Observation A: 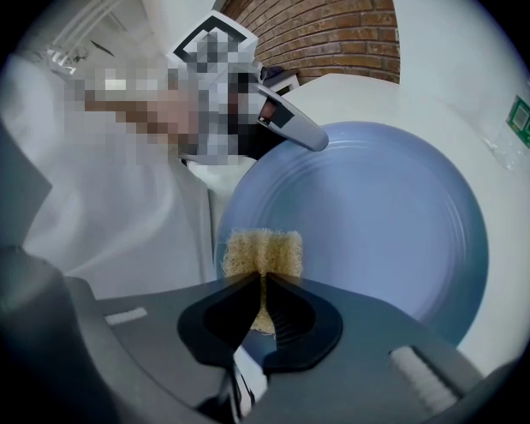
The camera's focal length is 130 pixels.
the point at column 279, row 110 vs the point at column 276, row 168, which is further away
the point at column 276, row 168
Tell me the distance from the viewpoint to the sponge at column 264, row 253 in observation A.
118 millimetres
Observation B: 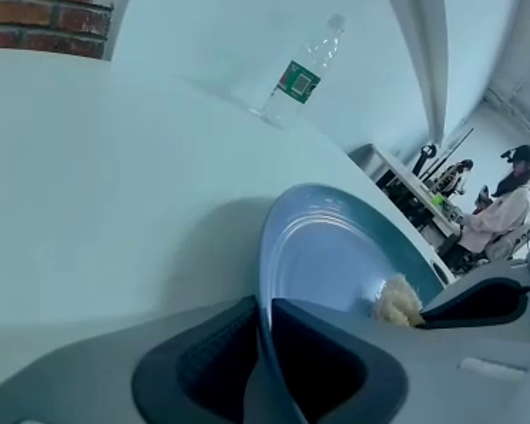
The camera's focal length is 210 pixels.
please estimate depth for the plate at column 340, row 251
197 millimetres
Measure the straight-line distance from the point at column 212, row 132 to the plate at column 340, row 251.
198 millimetres
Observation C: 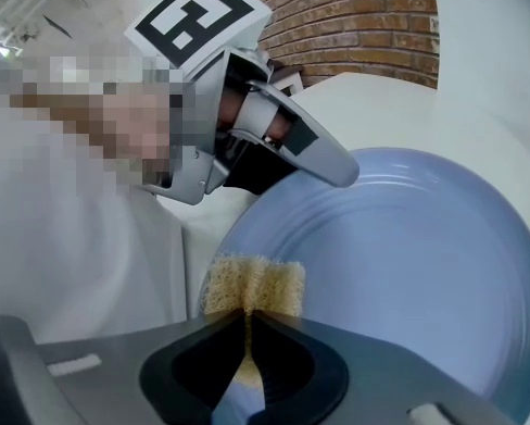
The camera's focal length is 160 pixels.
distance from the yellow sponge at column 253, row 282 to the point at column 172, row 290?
85 millimetres
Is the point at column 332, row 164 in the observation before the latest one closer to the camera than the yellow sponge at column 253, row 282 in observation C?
no
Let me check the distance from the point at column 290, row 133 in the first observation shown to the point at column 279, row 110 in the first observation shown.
26 millimetres
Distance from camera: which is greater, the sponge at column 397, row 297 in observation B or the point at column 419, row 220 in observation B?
the point at column 419, row 220 in observation B
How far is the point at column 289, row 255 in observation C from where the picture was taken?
137 millimetres
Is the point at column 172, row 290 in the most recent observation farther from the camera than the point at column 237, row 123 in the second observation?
no
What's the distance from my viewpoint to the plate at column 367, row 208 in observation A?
113 millimetres
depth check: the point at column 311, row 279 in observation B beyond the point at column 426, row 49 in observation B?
no
